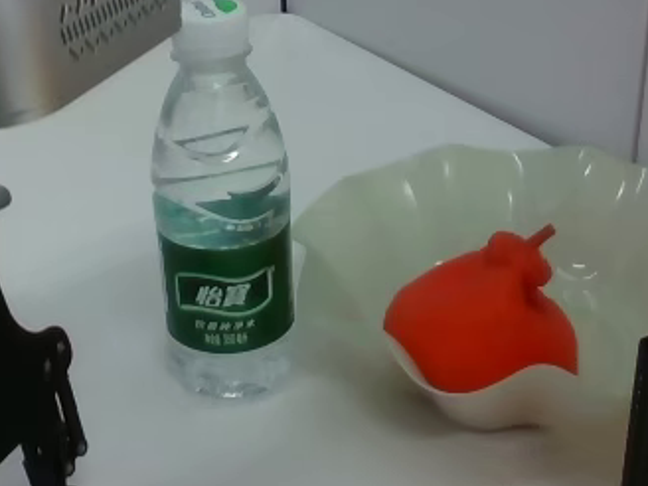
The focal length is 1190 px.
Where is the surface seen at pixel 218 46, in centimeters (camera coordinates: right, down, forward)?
(-4.2, -7.8, 47.1)

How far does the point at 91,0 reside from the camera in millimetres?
349

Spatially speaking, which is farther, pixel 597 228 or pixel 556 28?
pixel 556 28

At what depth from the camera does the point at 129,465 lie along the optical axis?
0.505m

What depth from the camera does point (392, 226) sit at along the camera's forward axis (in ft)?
2.017

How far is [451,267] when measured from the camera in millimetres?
534

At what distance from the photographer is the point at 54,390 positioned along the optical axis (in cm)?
42.2

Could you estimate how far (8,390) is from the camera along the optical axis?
1.298 feet

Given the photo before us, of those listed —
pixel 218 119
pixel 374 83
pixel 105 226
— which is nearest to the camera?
pixel 218 119

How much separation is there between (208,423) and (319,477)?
6.0 cm

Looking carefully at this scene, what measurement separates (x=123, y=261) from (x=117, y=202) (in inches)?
2.88

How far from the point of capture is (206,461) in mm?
507

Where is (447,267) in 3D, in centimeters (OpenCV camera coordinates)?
(5.5, 1.1, 53.7)

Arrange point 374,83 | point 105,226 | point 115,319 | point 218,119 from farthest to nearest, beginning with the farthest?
point 374,83 → point 105,226 → point 115,319 → point 218,119

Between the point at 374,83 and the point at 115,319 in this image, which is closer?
the point at 115,319

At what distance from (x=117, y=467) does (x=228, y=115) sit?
15.6 cm

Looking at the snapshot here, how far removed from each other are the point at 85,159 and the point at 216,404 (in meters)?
0.285

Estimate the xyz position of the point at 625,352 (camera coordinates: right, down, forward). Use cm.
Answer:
(13.8, 5.0, 56.7)

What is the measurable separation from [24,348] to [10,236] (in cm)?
29.4

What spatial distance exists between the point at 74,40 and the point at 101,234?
1.142 ft

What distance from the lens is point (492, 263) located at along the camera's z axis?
0.513 m

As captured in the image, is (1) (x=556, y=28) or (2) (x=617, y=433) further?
(1) (x=556, y=28)

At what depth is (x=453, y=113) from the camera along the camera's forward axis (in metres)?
0.821
